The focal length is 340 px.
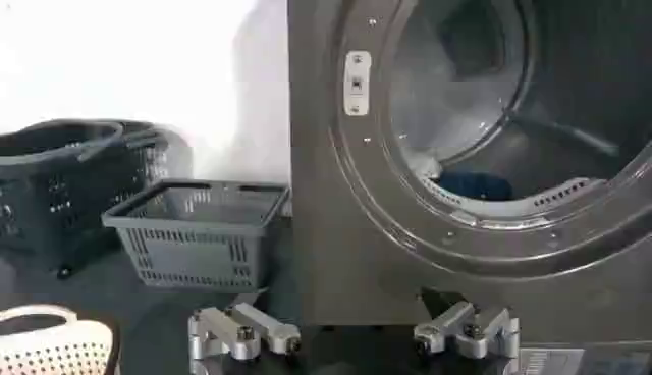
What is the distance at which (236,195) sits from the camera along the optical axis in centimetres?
65.9

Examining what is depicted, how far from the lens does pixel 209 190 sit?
661 millimetres

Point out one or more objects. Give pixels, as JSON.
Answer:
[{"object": "dryer", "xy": [336, 225]}, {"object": "dark blue cloth", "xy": [471, 185]}]
